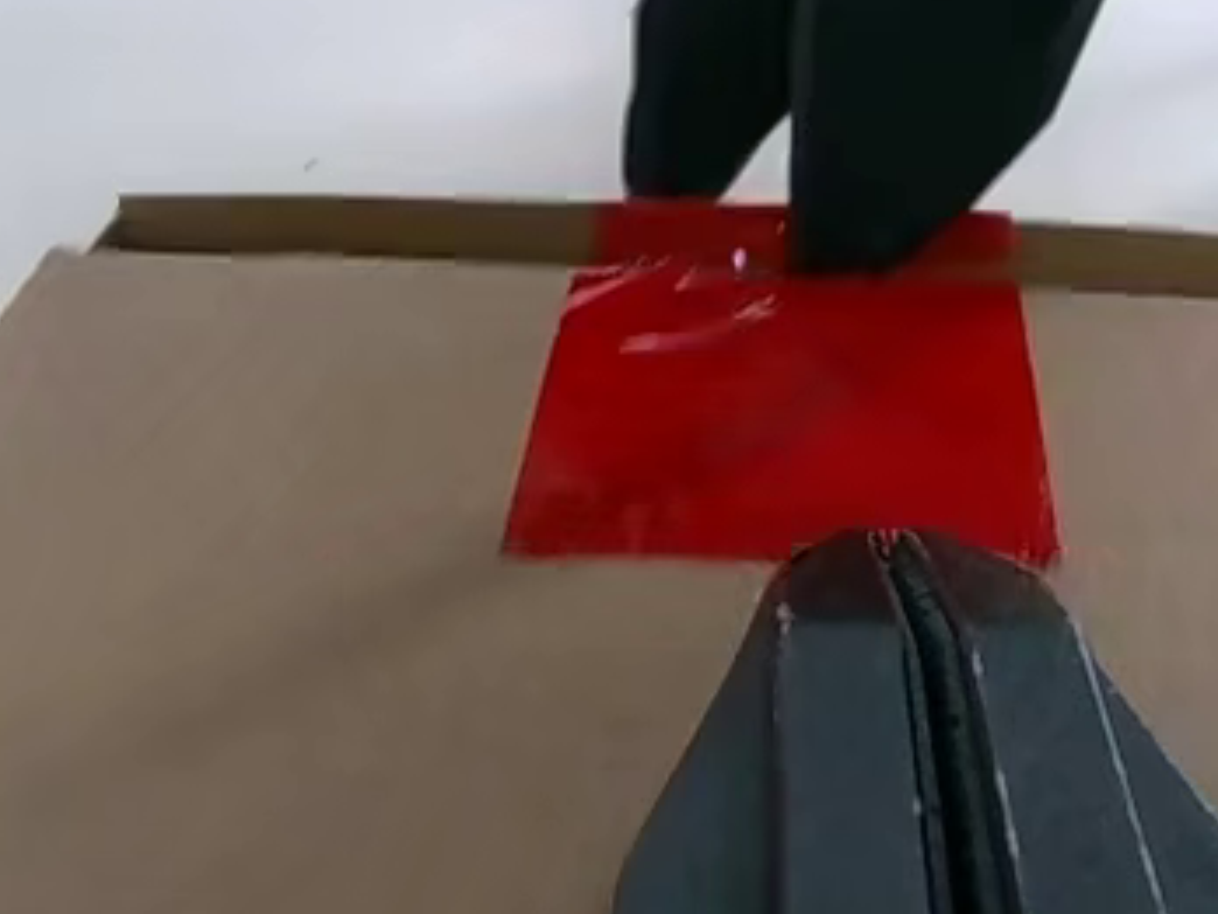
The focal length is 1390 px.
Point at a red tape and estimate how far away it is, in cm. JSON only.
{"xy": [733, 411], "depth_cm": 12.4}
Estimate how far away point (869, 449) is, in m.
0.121
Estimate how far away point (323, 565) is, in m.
0.113
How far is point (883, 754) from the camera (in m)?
0.066
